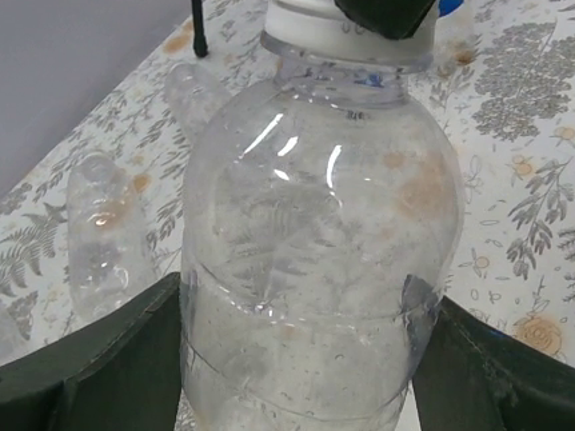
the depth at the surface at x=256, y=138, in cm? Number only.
9.8

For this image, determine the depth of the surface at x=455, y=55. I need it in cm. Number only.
50.3

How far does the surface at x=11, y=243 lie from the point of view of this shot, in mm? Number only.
571

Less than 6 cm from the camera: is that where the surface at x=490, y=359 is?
No

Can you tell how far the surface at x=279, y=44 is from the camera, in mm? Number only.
93

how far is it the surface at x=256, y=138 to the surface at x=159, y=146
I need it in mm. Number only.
507

